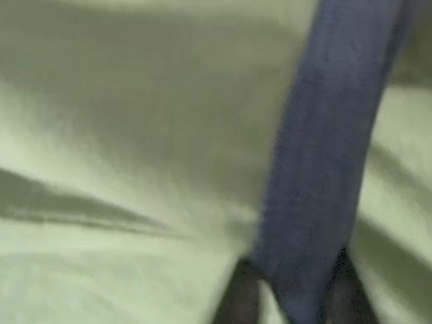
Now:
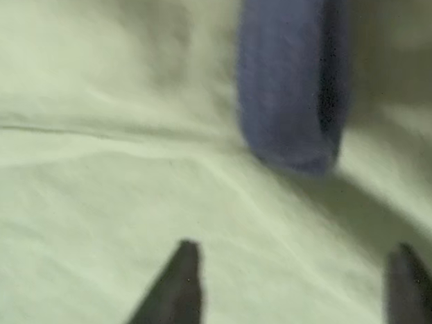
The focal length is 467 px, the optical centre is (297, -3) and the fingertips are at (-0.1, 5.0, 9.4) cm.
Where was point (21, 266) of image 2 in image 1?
[67, 299]
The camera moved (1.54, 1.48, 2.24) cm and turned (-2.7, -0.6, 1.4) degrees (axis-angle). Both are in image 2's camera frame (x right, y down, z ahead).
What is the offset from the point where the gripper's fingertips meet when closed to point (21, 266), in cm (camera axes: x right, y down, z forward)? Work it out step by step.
In image 1: (67, 299)
Lens distortion: small
Corrected for the turn = (67, 299) rotated by (2.7, 0.6, -1.4) degrees = (86, 273)
Disparity in x = 86 - 21 = 65 px
Pixels from centre = 86 - 297 = -211 px
Depth = (focal length · move right - pixels from centre · move ahead) / disparity = (467 · 1.54 - (-211) · 2.24) / 65 = (719.18 - (-472.64)) / 65 = 1191.82 / 65 = 18.3 cm
Right of the camera ≈ -10.8 cm
Down from the camera ≈ 9.9 cm
Offset = (right, down, depth) - fingertips = (-10.8, 9.9, 18.3) - (-0.1, 5.0, 9.4) = (-10.7, 4.9, 8.9) cm
Would closing now pinch that exact spot? no
